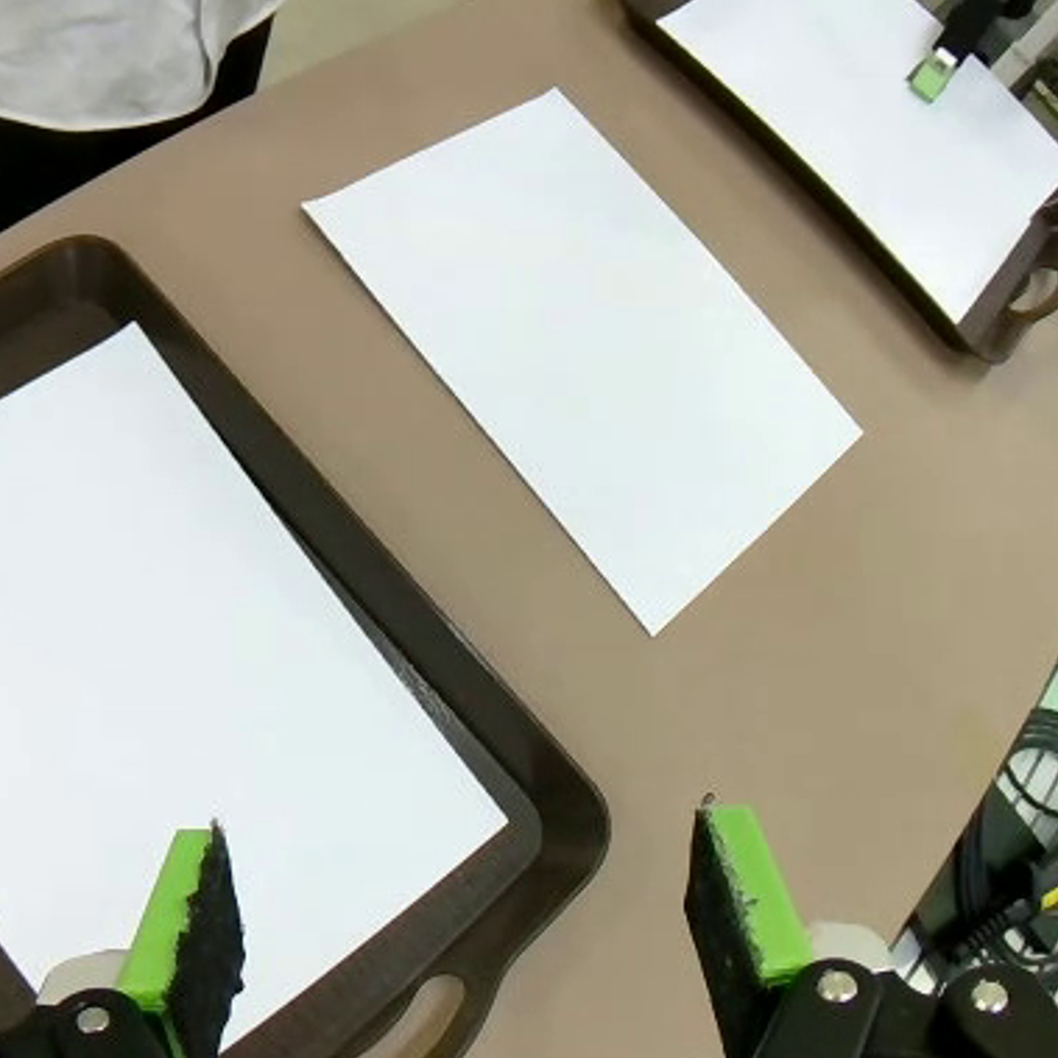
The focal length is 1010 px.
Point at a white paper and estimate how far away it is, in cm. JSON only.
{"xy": [668, 425], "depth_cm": 54.3}
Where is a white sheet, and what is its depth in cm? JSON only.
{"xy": [805, 29], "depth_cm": 65.0}
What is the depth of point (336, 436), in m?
0.490
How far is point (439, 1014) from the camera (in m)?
0.404
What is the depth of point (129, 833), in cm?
40.0
